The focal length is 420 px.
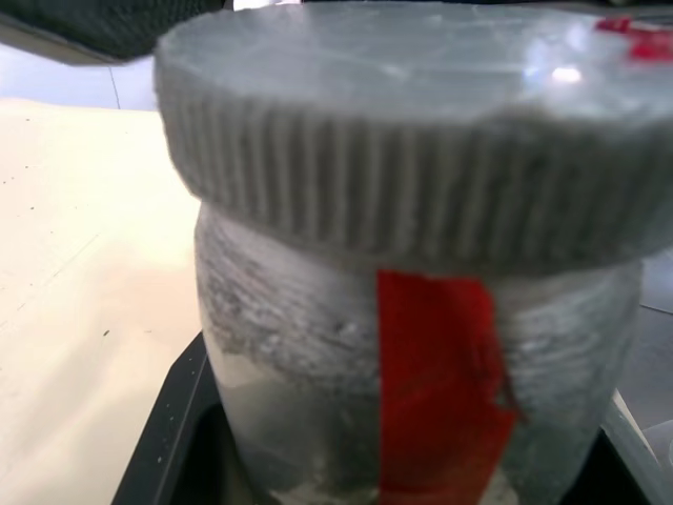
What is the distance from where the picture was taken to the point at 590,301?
5.6 centimetres

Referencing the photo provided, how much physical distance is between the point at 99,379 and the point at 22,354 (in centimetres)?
5.9

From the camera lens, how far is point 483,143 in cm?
5.2

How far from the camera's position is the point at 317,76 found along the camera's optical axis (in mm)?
61

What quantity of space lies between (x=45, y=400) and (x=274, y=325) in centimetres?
23.7

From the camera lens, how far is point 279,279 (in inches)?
2.17

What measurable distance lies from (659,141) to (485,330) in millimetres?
34

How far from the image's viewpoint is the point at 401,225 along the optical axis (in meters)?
0.054

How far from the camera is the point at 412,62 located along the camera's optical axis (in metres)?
0.067

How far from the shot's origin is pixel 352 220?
0.181 feet

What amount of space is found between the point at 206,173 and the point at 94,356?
23.4 cm

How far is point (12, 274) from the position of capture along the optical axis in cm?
31.1

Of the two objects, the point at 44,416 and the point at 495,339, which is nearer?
the point at 495,339

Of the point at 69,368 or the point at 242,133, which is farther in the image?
the point at 69,368

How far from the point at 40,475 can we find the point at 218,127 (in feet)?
0.710

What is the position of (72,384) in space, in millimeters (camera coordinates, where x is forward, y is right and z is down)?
(231, -149, 74)

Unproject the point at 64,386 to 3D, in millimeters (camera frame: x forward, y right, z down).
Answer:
(230, -153, 75)

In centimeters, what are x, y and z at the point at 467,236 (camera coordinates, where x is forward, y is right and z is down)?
(5.4, 1.7, -0.2)

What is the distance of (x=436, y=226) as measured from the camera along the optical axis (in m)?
0.054

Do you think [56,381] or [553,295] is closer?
[553,295]
